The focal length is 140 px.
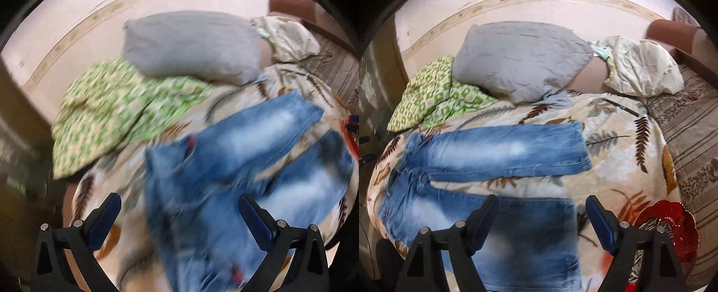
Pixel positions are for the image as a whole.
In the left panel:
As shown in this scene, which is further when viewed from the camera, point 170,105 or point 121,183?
point 170,105

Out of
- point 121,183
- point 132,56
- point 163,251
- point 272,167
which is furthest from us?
point 132,56

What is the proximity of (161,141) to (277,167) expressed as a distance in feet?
1.02

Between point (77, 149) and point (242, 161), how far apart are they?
1.568 feet

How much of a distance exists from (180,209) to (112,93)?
390 mm

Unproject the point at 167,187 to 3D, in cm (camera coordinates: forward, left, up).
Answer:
(26.8, 2.3, -6.6)

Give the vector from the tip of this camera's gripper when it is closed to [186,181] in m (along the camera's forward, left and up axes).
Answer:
(0.138, -0.016, -0.019)

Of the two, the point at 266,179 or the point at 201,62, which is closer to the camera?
the point at 266,179

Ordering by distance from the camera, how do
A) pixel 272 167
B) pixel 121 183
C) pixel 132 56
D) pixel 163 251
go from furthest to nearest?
pixel 132 56, pixel 121 183, pixel 272 167, pixel 163 251

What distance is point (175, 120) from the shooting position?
0.42 m

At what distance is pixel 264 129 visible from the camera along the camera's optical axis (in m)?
0.31

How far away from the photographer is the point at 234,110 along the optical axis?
38.4 centimetres

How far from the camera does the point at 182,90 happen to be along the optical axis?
1.431 feet

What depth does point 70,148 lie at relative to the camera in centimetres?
35.5

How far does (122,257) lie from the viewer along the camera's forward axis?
22.8 centimetres

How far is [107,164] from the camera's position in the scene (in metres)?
0.38

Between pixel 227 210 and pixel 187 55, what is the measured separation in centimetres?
46.7

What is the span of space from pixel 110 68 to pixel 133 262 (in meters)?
0.60

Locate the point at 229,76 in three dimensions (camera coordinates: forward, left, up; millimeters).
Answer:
(419, -185, 280)

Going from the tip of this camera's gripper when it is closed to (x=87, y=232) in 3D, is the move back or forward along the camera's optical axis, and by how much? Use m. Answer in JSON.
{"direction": "back", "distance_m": 0.074}

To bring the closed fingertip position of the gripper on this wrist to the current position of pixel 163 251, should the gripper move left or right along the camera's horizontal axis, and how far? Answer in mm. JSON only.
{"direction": "left", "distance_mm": 30}

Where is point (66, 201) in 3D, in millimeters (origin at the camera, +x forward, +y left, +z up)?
(364, 414, -173)

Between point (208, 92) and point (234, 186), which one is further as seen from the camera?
point (208, 92)

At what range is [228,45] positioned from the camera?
35.5cm

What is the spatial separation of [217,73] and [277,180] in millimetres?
395

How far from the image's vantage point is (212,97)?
1.454 feet

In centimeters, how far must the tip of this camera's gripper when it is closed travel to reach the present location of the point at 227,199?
13.7
